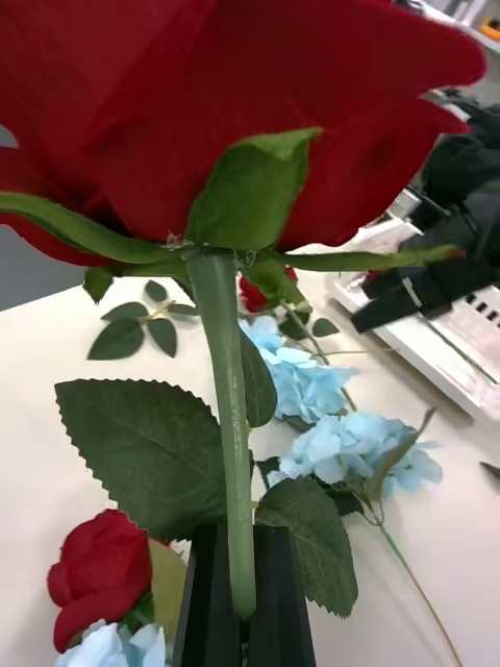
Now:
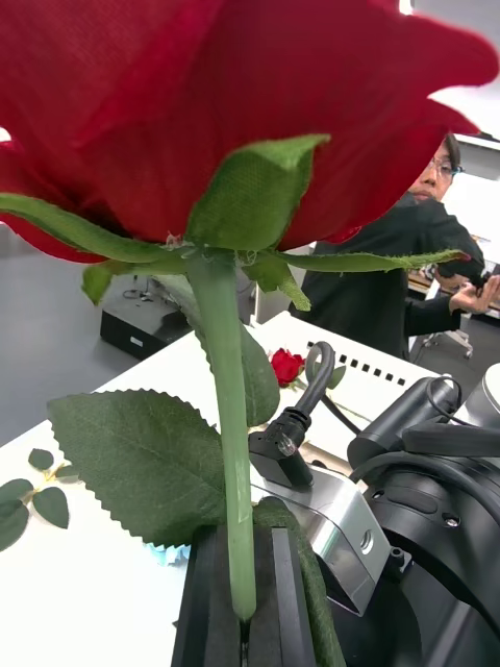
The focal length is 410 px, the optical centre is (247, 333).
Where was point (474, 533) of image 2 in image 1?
out of view
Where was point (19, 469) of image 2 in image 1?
[136, 294]
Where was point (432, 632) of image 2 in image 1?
out of view
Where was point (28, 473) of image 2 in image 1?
[144, 300]
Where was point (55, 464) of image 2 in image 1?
[167, 299]
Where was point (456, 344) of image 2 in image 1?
out of view
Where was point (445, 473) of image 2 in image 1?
out of view
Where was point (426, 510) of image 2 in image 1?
out of view
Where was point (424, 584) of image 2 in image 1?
out of view
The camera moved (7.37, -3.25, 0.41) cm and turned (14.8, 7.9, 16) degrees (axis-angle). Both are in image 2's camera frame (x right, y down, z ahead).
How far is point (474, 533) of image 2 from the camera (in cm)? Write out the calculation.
Match in image 1: out of view, so can't triangulate
Depth by eye: about 17.3 cm
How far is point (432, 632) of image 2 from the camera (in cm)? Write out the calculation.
Match in image 1: out of view, so can't triangulate
Depth by eye: about 14.3 cm
